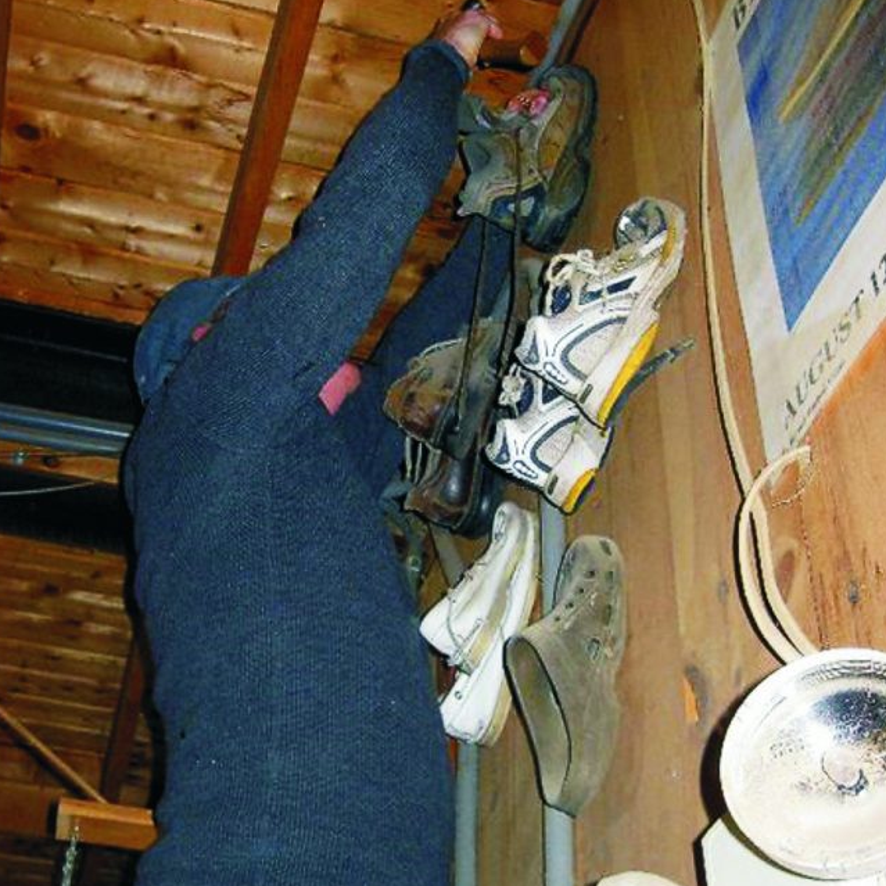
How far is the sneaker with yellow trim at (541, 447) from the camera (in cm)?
169.8
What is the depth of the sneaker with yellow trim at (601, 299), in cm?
157.4
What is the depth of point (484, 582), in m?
1.87
